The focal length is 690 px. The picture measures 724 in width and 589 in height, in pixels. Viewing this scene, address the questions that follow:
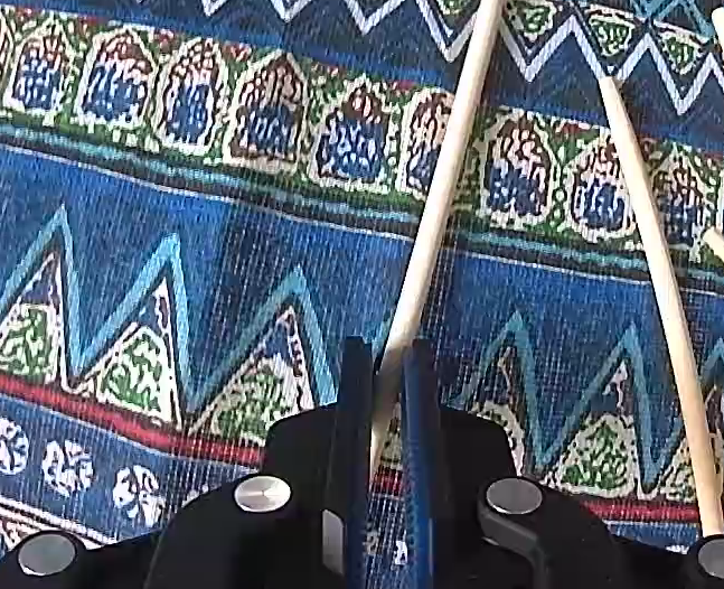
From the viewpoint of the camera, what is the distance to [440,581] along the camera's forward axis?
0.07m

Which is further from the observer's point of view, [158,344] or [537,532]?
[158,344]

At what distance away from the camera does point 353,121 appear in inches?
5.53

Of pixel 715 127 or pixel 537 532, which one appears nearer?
pixel 537 532

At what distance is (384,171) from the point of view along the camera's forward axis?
0.458 feet

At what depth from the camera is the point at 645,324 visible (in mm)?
139

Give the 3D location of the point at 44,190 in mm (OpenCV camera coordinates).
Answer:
(-68, -20, 136)

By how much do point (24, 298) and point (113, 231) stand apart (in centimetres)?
2.5

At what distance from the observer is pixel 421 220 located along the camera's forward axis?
5.45 inches

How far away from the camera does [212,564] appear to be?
0.238 feet

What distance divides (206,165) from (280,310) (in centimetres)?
3.3

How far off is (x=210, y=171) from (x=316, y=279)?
0.101ft

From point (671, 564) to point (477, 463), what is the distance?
30mm

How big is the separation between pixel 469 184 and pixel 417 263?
0.02 meters

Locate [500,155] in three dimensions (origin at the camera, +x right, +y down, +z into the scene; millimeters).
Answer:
(29, -29, 141)

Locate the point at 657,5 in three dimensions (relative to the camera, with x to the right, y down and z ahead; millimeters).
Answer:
(72, -68, 146)

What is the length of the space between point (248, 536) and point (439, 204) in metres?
0.08

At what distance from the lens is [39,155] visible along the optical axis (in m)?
0.14

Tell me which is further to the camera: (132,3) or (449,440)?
(132,3)

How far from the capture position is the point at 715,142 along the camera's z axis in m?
0.14

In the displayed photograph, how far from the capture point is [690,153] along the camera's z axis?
14.3 centimetres
